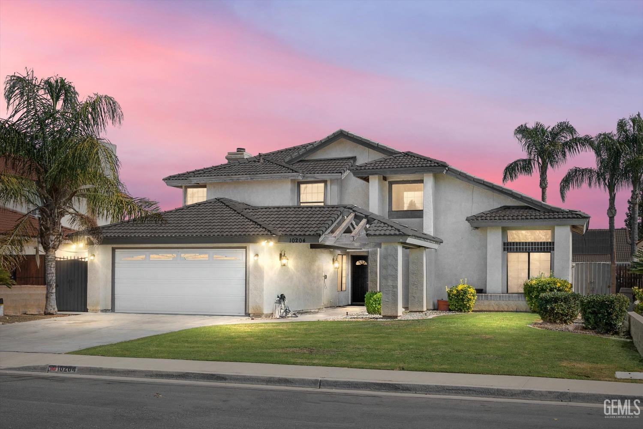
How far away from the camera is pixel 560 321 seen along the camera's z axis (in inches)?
777

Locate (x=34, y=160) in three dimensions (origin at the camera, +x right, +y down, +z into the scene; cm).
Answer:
(-993, -186, 2322)

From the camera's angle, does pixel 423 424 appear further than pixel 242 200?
No

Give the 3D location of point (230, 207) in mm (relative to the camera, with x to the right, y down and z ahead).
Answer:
(-3669, -286, 27125)

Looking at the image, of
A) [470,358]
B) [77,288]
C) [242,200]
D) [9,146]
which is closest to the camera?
[470,358]

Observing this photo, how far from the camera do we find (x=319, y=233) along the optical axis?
23562 millimetres

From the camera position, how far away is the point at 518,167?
43.8 meters

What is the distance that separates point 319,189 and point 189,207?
622cm

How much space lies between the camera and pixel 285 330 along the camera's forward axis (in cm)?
1875

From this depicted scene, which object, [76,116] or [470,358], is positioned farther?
[76,116]

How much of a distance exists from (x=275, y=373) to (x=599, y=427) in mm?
5834

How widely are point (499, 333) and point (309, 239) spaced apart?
8.61m

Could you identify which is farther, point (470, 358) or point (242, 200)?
point (242, 200)

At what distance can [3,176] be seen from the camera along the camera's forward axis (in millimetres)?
21781

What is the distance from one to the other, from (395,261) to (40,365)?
41.7 feet

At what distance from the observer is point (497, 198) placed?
28234 mm

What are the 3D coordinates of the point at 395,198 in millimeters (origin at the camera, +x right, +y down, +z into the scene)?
(3304, -718, 29953)

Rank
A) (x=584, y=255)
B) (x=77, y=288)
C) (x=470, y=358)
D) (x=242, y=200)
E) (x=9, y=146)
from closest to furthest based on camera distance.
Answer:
(x=470, y=358) < (x=9, y=146) < (x=77, y=288) < (x=242, y=200) < (x=584, y=255)

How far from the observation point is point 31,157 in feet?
75.9

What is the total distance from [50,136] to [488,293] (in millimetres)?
17608

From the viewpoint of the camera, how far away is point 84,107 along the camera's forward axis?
23375mm

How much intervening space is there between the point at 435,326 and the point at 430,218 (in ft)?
31.8

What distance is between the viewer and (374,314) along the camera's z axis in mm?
24781
